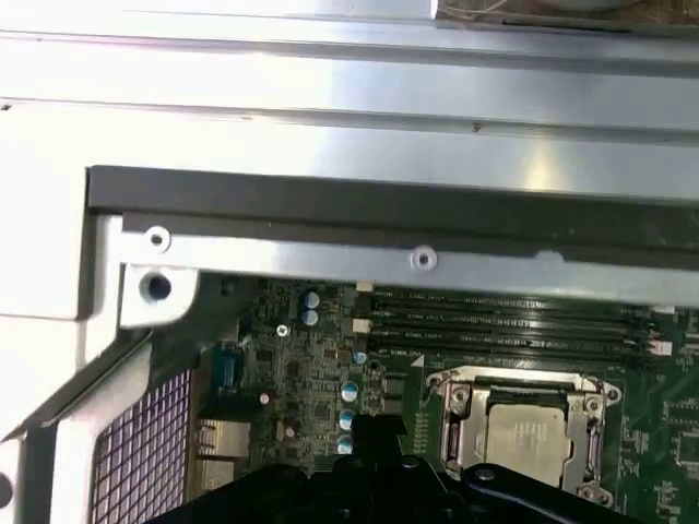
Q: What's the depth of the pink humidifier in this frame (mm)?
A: I don't see a pink humidifier.
Q: Find any case wall and give the pixel.
A: (x=350, y=201)
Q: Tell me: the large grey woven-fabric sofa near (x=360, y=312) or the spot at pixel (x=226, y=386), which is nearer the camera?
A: I can't answer that: there isn't a large grey woven-fabric sofa in the photo.
Q: Can the camera see the metal socket bracket right now? Return a boolean.
A: True
